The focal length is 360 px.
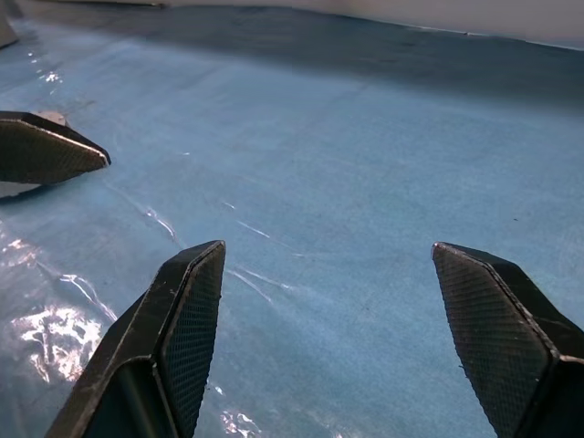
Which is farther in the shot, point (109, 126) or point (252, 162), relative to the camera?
point (109, 126)

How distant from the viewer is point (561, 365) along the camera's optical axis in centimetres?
5.8

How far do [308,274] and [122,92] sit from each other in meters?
0.378

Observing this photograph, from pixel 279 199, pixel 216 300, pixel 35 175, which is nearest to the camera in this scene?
pixel 216 300

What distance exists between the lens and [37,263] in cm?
24.6

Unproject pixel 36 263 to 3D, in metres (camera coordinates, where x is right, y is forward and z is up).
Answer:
(-0.175, 0.246, -0.030)

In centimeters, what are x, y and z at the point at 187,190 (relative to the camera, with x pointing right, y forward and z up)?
(-7.8, 28.0, 2.3)

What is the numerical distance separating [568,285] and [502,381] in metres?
0.146

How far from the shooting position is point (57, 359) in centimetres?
18.9

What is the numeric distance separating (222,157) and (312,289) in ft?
0.521

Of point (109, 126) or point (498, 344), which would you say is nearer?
point (498, 344)

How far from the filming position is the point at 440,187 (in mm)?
242

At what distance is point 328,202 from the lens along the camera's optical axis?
0.247 metres

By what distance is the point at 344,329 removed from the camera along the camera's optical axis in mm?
178

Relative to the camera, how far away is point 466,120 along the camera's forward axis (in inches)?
11.58

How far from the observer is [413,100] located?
1.077 feet

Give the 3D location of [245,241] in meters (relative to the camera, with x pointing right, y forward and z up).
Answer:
(-0.027, 0.231, -0.014)

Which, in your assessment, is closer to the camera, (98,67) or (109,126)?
(109,126)

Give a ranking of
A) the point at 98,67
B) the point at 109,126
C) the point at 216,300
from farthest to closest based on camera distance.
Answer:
the point at 98,67
the point at 109,126
the point at 216,300

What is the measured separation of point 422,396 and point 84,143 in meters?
0.165

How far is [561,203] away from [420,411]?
0.161 meters

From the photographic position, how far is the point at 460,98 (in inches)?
12.65

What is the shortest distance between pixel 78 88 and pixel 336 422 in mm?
524
